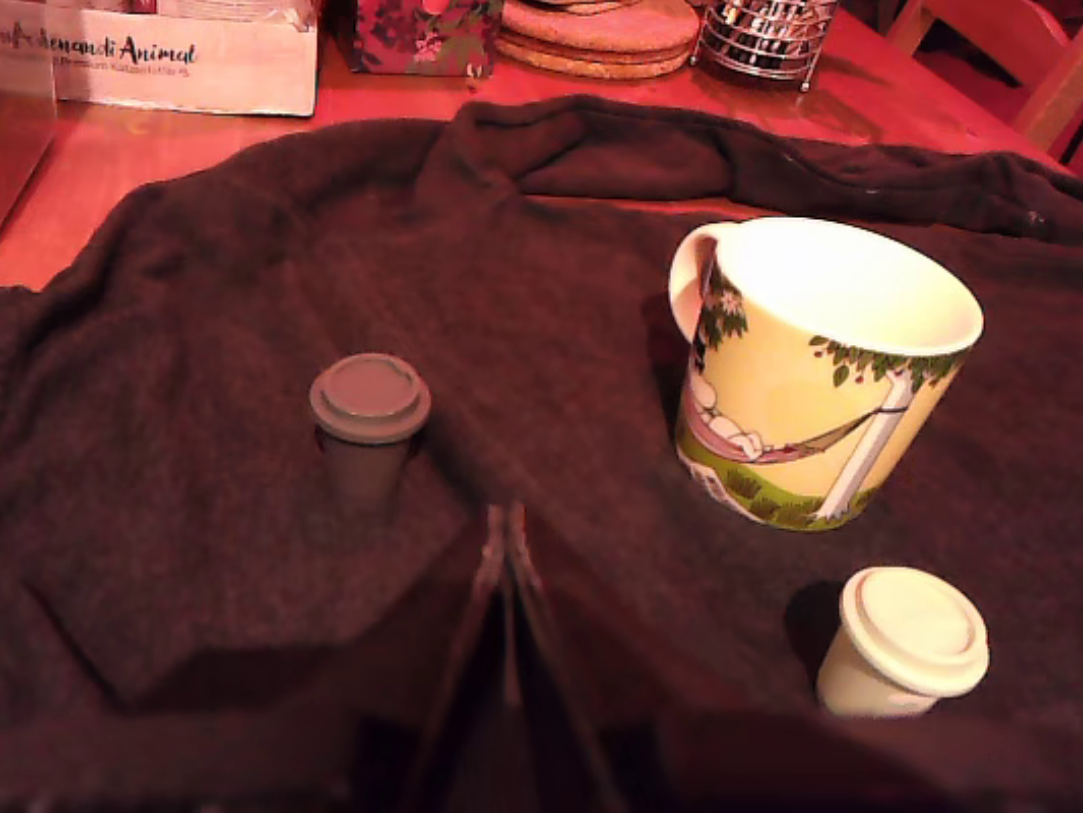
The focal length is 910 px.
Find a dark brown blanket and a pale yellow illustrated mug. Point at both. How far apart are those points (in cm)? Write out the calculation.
Dark brown blanket: at (66, 492), depth ~ 24.3 cm
Pale yellow illustrated mug: at (856, 374), depth ~ 23.1 cm
Offset across the image ~ 20.6 cm
Depth offset = 24.3 - 23.1 = 1.2 cm
Total distance = sqrt(offset across the image**2 + depth offset**2) = sqrt(20.6**2 + 1.2**2) = 20.6 cm
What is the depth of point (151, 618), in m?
0.222
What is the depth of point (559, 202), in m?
0.413
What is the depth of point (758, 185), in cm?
43.9
